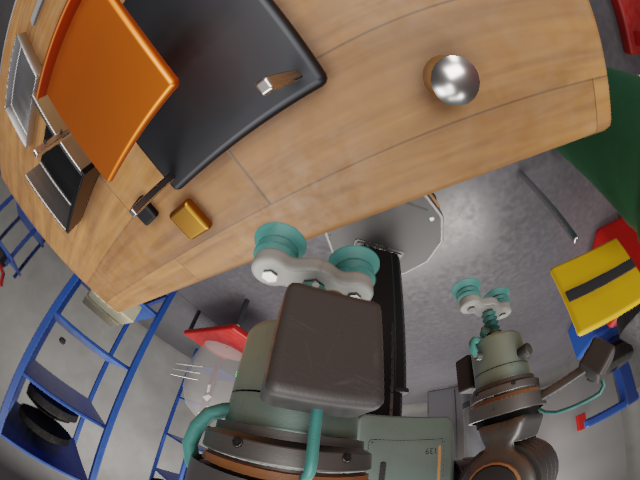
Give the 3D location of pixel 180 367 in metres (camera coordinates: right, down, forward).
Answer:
(-2.711, 2.477, 3.928)

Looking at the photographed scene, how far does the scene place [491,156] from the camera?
9.90 inches

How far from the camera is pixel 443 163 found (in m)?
0.273

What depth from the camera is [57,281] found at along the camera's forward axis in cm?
239.8

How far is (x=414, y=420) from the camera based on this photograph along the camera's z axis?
45.1 cm

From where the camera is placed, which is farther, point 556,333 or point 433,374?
point 433,374

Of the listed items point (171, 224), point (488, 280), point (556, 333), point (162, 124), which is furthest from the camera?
point (556, 333)

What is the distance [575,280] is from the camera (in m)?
0.520

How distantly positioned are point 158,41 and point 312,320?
342mm

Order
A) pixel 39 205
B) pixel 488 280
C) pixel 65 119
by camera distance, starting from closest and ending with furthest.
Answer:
pixel 65 119 → pixel 39 205 → pixel 488 280

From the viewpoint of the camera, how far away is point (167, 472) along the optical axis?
2.018 metres

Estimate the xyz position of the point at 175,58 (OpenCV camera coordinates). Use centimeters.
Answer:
(-16.8, -21.1, 20.4)

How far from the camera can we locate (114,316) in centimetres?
182.0

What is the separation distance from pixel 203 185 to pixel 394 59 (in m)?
0.311

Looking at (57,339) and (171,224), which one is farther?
(57,339)

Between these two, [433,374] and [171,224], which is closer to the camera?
[171,224]

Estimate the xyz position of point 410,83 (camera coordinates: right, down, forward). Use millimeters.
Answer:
(96, -167, 220)

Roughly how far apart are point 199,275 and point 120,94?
44.6 centimetres

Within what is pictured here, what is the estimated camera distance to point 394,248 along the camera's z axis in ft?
3.806

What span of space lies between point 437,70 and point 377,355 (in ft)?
0.774

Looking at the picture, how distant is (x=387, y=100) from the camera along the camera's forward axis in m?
0.238

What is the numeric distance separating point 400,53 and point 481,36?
0.318ft

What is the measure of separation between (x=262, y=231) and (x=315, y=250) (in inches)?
57.73
